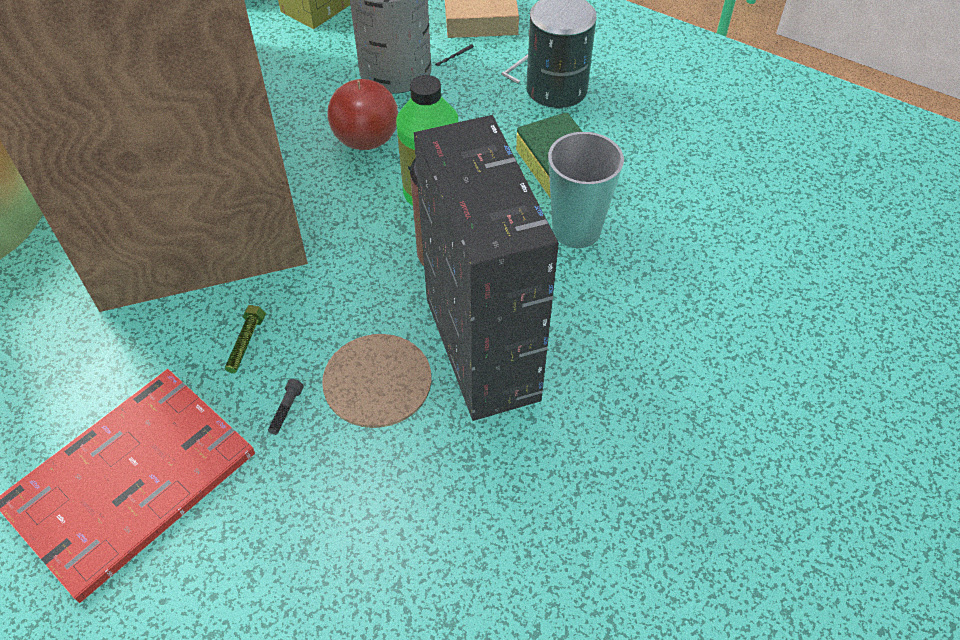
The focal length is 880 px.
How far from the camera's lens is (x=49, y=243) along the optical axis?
0.92 m

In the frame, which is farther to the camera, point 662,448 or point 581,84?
point 581,84

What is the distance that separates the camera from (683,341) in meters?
0.85

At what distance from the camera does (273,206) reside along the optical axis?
829 millimetres

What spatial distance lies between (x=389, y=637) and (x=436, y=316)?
29.6 cm

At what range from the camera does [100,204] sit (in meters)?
0.77

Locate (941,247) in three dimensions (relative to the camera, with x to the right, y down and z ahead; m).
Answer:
(0.480, -0.075, 0.918)

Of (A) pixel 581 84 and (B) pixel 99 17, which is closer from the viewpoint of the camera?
(B) pixel 99 17

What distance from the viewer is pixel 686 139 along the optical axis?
1.02 m

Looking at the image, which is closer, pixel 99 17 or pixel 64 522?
pixel 99 17

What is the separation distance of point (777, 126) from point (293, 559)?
2.371 ft

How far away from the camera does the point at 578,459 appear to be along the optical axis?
0.77m

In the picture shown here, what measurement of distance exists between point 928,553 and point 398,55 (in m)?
0.74

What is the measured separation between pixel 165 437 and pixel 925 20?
226.7 centimetres

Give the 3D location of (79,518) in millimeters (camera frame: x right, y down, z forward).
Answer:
(-330, 163, 726)

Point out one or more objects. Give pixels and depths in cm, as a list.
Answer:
- book (123, 483): 74.5 cm
- bolt (285, 405): 79.0 cm

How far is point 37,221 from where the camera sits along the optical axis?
3.074 ft

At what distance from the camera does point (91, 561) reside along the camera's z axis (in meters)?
0.70
